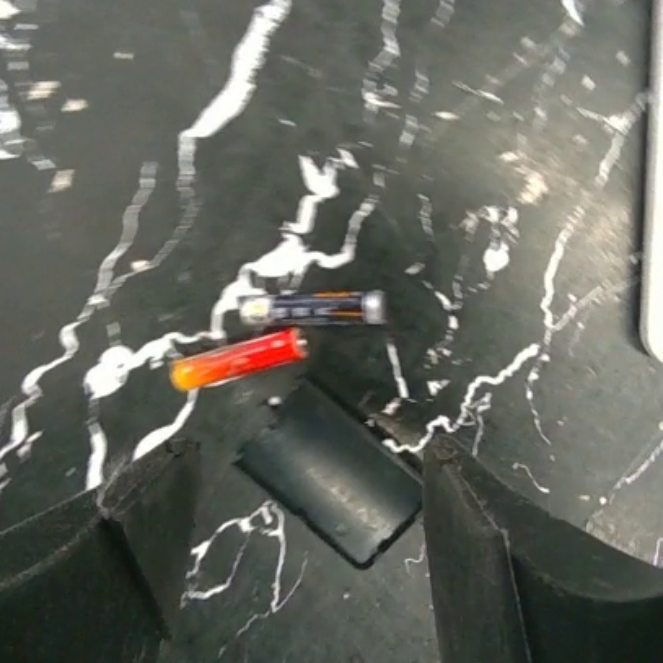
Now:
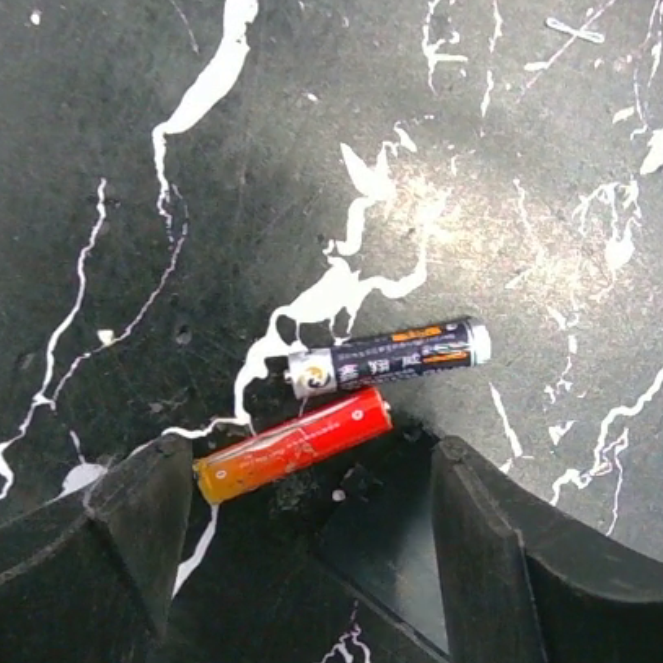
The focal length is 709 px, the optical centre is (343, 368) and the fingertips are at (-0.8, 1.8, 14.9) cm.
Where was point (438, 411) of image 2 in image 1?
[349, 355]
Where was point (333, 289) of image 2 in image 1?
[285, 255]
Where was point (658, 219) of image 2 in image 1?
[530, 238]
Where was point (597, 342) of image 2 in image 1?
[472, 324]
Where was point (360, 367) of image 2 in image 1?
[289, 310]
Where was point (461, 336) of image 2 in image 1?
[361, 300]
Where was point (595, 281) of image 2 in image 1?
[475, 277]
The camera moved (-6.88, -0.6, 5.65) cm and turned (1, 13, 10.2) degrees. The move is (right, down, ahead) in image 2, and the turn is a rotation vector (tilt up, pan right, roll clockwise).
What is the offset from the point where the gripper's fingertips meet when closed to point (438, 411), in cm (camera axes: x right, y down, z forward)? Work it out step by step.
In image 1: (349, 355)
Lens distortion: small
With the camera's turn undone = (349, 355) rotated by (-1, -13, -10.2) degrees = (185, 381)
Parallax in x = 185 - 438 = -253 px
Pixels from centre = 185 - 343 = -158 px
Depth = (focal length · move right - pixels from centre · move ahead) / parallax = (709 · (-6.88) - (-158) · 5.65) / (-253) = (-4877.92 - (-892.7)) / (-253) = -3985.22 / (-253) = 15.8 cm
Right of the camera = (x - centre x) · depth / focal length = (438 - 343) · 15.8 / 709 = 2.1 cm
Down from the camera = (y - centre y) · depth / focal length = (411 - 368) · 15.8 / 709 = 1.0 cm
Offset = (right, down, depth) - fingertips = (2.1, 1.0, 15.8) - (-0.8, 1.8, 14.9) = (2.9, -0.8, 0.9) cm
If I closed now, would that point be between the fingertips? maybe
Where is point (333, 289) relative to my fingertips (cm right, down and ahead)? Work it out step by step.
In image 1: (285, 255)
Lens distortion: small
With the camera's turn undone = (285, 255) rotated by (-1, -13, -10.2) degrees = (99, 290)
Parallax in x = 99 - 333 = -234 px
Pixels from centre = 99 - 343 = -244 px
Depth = (focal length · move right - pixels from centre · move ahead) / parallax = (709 · (-6.88) - (-244) · 5.65) / (-234) = (-4877.92 - (-1378.6)) / (-234) = -3499.32 / (-234) = 15.0 cm
Right of the camera = (x - centre x) · depth / focal length = (333 - 343) · 15.0 / 709 = -0.2 cm
Down from the camera = (y - centre y) · depth / focal length = (289 - 368) · 15.0 / 709 = -1.7 cm
Offset = (right, down, depth) - fingertips = (-0.2, -1.7, 15.0) - (-0.8, 1.8, 14.9) = (0.6, -3.5, 0.1) cm
If I closed now, would that point be between the fingertips? no
